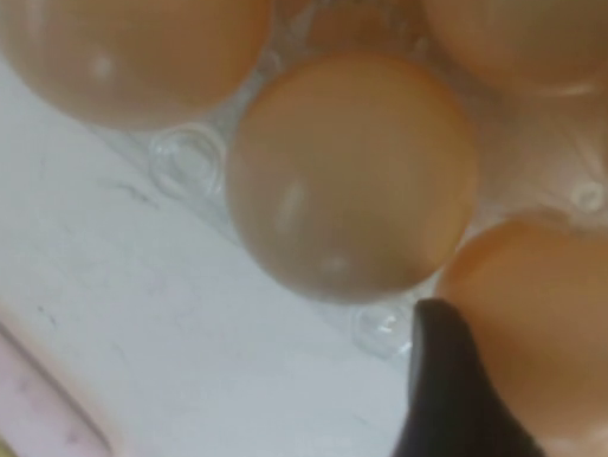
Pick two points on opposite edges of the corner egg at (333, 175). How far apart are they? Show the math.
True size ≈ 4.6 cm
Edge pixels: (227, 170), (476, 184)
Size in the image = sqrt((476 - 227)^2 + (184 - 170)^2) = 249 px
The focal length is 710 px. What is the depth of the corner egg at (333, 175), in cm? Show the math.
Depth = focal length * true size / size in the image = 710 * 4.6 / 249 = 13.1 cm
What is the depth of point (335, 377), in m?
0.189
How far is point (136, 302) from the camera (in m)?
0.186
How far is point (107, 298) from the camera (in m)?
0.187
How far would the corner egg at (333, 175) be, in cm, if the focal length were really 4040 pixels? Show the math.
Depth = focal length * true size / size in the image = 4040 * 4.6 / 249 = 74.6 cm
